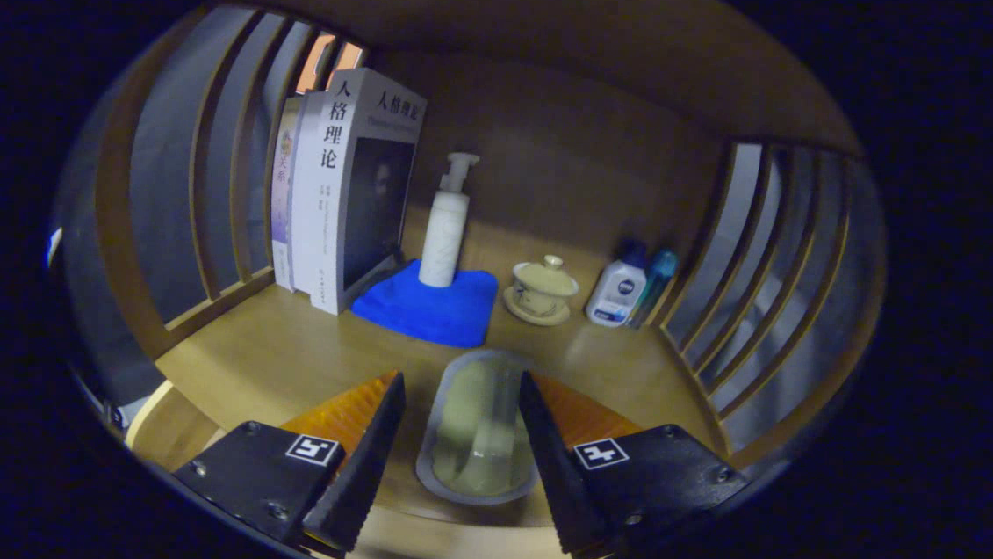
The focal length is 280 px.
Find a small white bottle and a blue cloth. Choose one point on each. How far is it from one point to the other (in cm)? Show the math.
Small white bottle: pixel (622, 281), depth ≈ 32.7 cm
Blue cloth: pixel (442, 315), depth ≈ 27.5 cm
Gap across the image ≈ 22.5 cm
Depth gap = 32.7 - 27.5 = 5.2 cm
Distance = √(gap across the image² + depth gap²) = √(22.5² + 5.2²) = 23.1 cm
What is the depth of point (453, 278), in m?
0.368
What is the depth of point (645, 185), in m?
0.309
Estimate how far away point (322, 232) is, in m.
0.229
